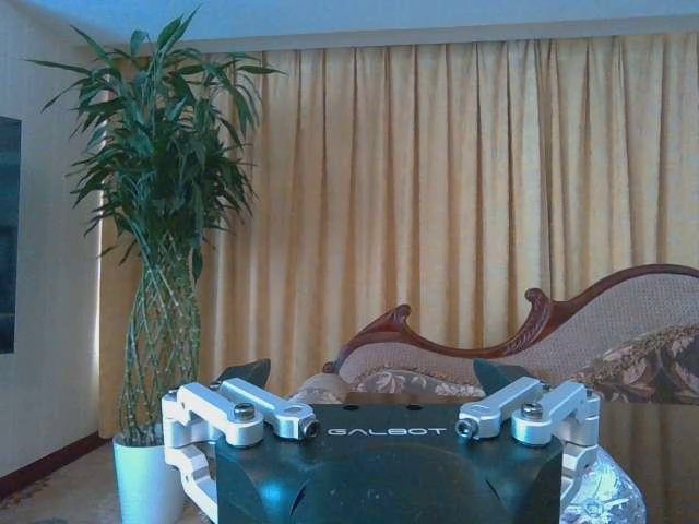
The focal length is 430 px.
(1) So how far away from us is pixel <2, 330> in this picture? Tell me briefly.
Solution: I'd say 5.5 ft.
(2) So how far away from us is pixel <592, 34> in this picture? Tell me briefly.
Solution: I'd say 7.5 ft.
(3) So how far away from us is pixel <614, 259> in this picture? Tell me briefly.
Solution: I'd say 7.5 ft.
(4) So how far away from us is pixel <259, 230> in this picture? Tell me briefly.
Solution: I'd say 8.1 ft.
(5) So how far away from us is pixel <60, 281> in this picture? Tell me briefly.
Solution: I'd say 7.4 ft.
(6) So how far away from us is pixel <52, 54> in this picture? Tell me briefly.
Solution: I'd say 7.1 ft.
